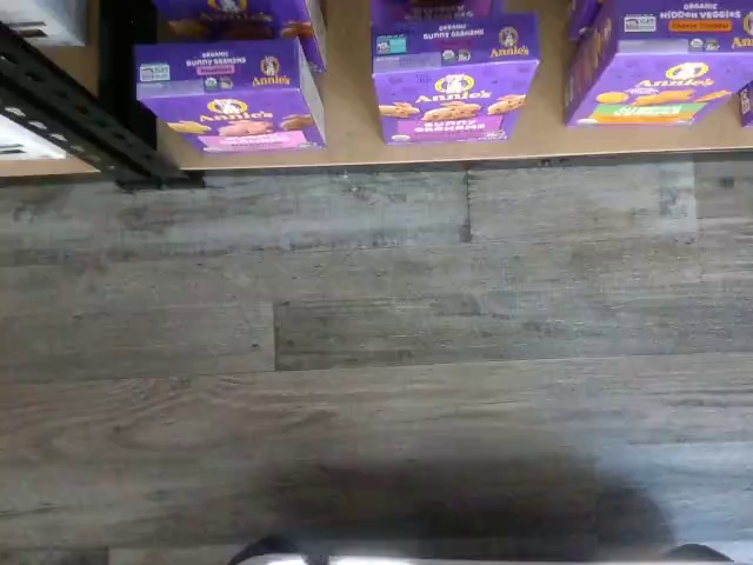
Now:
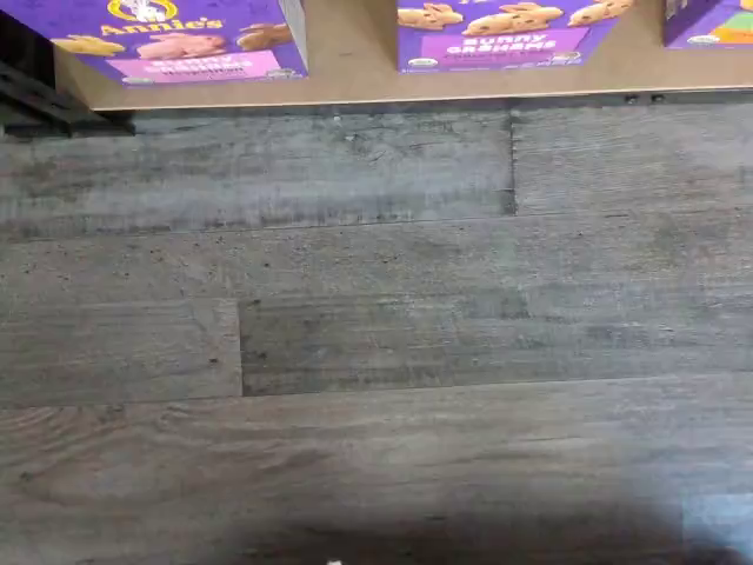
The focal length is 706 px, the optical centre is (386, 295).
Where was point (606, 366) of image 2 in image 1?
[536, 350]
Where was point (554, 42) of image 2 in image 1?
[484, 125]
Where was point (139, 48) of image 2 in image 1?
[220, 129]
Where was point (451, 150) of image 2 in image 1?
[425, 197]
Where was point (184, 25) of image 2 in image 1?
[250, 115]
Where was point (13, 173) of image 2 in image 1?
[119, 214]
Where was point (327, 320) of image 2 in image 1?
[336, 317]
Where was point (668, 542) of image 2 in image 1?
[584, 480]
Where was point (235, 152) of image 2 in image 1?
[275, 199]
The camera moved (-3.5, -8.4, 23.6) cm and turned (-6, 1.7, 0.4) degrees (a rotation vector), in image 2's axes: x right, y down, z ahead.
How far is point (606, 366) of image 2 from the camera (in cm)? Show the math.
Same point in image 1: (536, 350)
Lens distortion: small
Without the rotation = (536, 350) rotated by (6, -1.7, -0.4) degrees = (514, 275)
Shift in x = 514 - 606 = -92 px
Pixels from centre = 514 - 386 = 128 px
Depth = (focal length * move right - pixels from centre * move ahead) / shift = (706 * (-3.5) - 128 * 23.6) / (-92) = (-2471 - 3020.8) / (-92) = -5491.8 / (-92) = 59.7 cm
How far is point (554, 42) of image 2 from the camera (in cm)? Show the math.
Same point in image 1: (484, 125)
Lens distortion: small
Without the rotation = (484, 125) rotated by (6, -1.7, -0.4) degrees = (464, 45)
Shift in x = 464 - 554 = -90 px
Pixels from centre = 464 - 386 = 78 px
Depth = (focal length * move right - pixels from centre * move ahead) / shift = (706 * (-3.5) - 78 * 23.6) / (-90) = (-2471 - 1840.8) / (-90) = -4311.8 / (-90) = 47.9 cm
